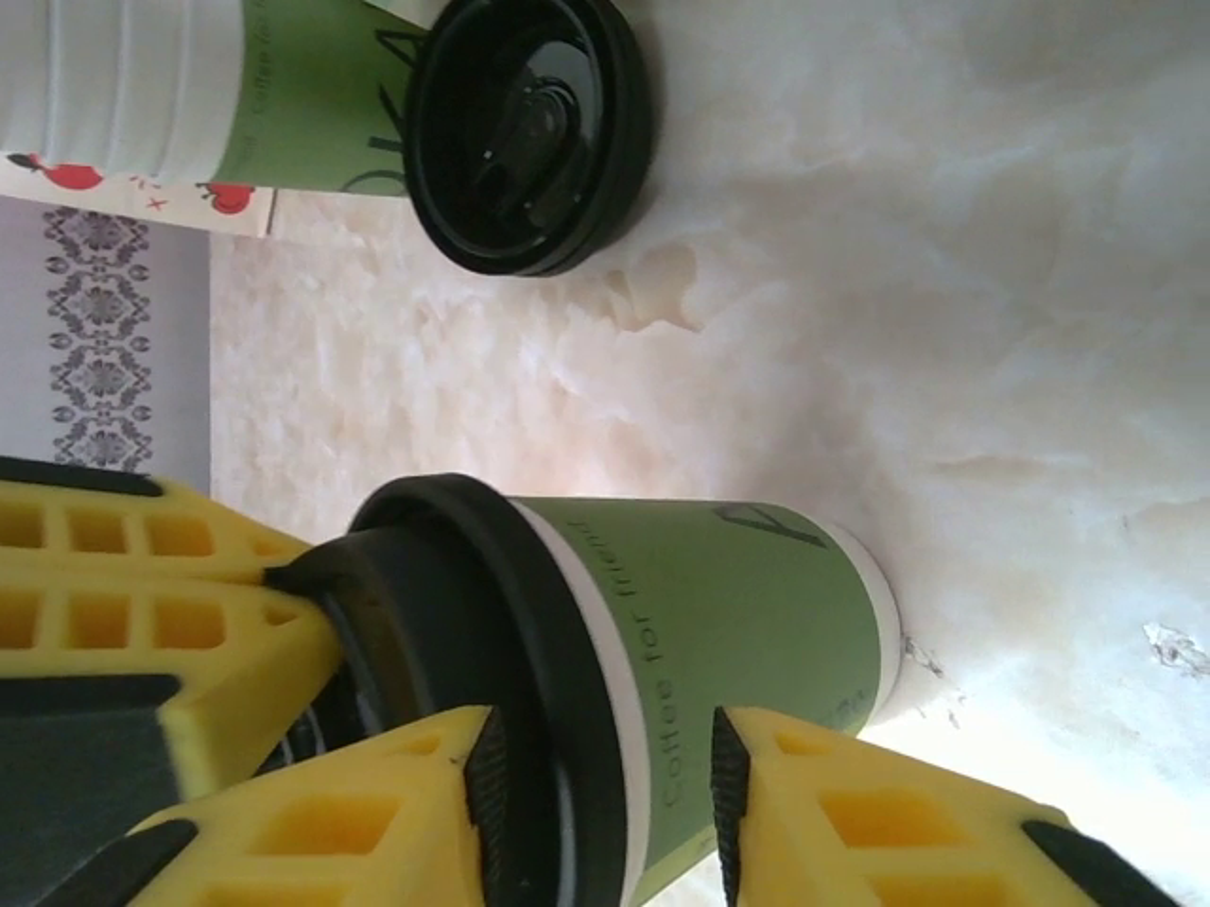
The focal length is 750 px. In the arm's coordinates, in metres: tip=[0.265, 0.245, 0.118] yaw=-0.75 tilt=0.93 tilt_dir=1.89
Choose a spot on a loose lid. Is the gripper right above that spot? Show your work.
Loose lid: at (532, 133)
Where the gripper would land: (980, 602)
Error right in the picture ≈ -0.133 m
Error up in the picture ≈ 0.134 m
Picture right, in the arm's axes = (cos(yaw), sin(yaw)) = (cos(-0.75), sin(-0.75)) = (0.732, -0.682)
Picture up, in the arm's axes = (-sin(yaw), cos(yaw)) = (0.682, 0.732)
Move = error right × picture right + error up × picture up = -0.133 × (0.732, -0.682) + 0.134 × (0.682, 0.732) = (-0.006, 0.189) m
Target = tip + move = (0.265, 0.245) + (-0.006, 0.189) = (0.259, 0.434) m
Length of the move = √((-0.006)² + 0.189²) = 0.189 m
Lined up (within 0.02 m)? 0.189 ≥ 0.02, so no
